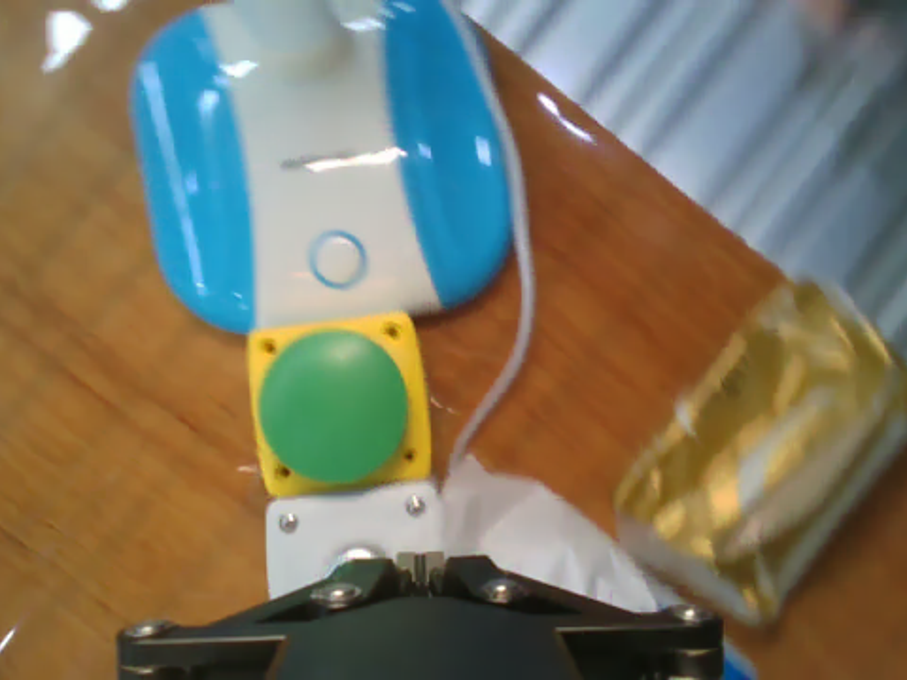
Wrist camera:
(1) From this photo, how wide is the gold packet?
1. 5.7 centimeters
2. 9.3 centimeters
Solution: 2
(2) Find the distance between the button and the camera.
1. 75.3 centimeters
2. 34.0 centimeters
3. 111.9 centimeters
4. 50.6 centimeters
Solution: 2
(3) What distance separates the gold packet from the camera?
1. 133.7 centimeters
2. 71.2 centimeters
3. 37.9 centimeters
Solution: 3
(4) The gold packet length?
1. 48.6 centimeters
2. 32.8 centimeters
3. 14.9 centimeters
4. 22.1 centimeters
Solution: 3
